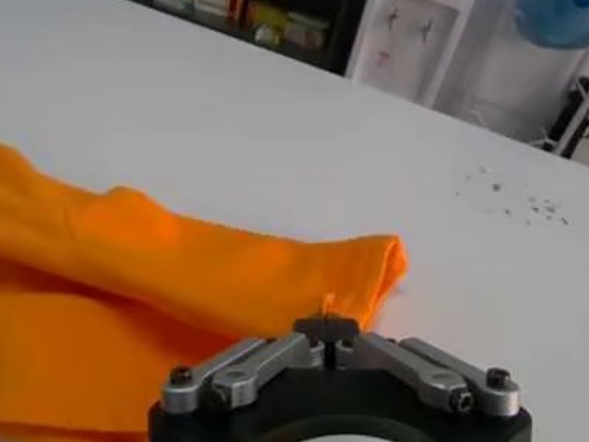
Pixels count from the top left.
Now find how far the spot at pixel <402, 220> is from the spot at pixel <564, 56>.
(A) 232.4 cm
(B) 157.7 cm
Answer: B
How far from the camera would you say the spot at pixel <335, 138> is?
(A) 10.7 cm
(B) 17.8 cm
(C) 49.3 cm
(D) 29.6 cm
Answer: C
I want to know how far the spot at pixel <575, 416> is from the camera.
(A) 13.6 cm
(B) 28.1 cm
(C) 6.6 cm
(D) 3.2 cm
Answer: B
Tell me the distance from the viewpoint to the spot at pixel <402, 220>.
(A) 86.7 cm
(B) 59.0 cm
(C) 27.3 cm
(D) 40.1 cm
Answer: D
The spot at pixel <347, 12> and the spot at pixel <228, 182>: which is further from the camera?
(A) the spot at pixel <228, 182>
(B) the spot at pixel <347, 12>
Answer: B
